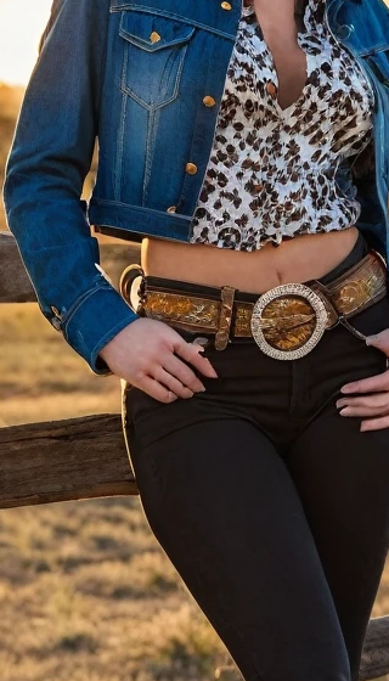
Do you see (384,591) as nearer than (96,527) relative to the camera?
Yes

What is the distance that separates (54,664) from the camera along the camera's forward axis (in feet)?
21.5

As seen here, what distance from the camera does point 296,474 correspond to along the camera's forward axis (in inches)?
106

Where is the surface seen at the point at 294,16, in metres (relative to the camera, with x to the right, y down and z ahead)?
(0.17, -0.55, 2.84)

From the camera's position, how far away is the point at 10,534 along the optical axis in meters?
8.92

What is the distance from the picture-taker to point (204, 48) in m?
2.66

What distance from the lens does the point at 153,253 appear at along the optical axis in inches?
107

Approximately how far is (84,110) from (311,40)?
418 millimetres

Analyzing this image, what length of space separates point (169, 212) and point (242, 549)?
0.55 m

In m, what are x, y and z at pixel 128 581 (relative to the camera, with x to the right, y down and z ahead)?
(-0.31, 1.14, 7.90)

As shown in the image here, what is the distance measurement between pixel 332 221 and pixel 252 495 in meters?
0.49

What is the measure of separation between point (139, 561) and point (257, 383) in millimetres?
5806

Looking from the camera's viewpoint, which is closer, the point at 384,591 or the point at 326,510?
the point at 326,510

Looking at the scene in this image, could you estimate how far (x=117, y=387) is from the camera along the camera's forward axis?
49.5 ft

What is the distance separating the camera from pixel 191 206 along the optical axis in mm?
2633

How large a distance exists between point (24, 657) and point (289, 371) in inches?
169

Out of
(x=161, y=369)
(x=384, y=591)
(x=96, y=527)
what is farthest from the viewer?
(x=96, y=527)

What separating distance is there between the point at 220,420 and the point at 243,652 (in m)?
0.35

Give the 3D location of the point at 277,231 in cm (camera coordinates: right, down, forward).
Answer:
(13, -17, 266)

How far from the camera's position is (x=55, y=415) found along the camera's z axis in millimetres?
11983

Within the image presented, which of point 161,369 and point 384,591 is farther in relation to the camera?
point 384,591

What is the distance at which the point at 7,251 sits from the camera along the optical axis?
11.6 feet

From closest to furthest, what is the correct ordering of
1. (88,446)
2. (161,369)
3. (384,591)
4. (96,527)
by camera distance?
(161,369), (88,446), (384,591), (96,527)
